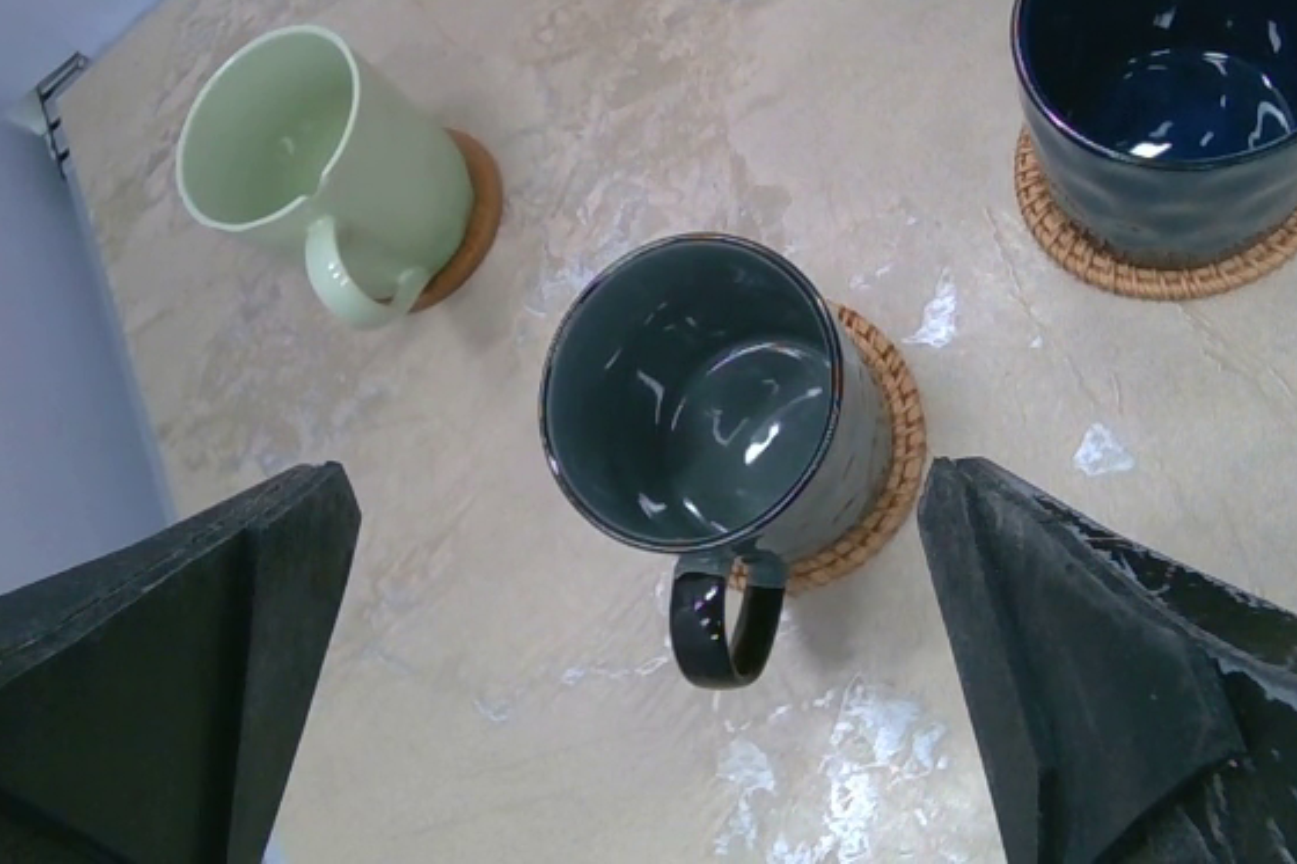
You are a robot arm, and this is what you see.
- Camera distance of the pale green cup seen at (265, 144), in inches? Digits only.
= 16.2
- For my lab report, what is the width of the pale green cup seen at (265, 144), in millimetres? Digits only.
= 76
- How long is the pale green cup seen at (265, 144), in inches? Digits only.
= 4.5
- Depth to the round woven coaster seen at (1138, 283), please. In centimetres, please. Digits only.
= 32.3
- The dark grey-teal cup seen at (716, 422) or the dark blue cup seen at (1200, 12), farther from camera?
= dark grey-teal cup
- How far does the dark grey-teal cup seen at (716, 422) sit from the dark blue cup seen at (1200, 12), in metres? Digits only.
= 0.202
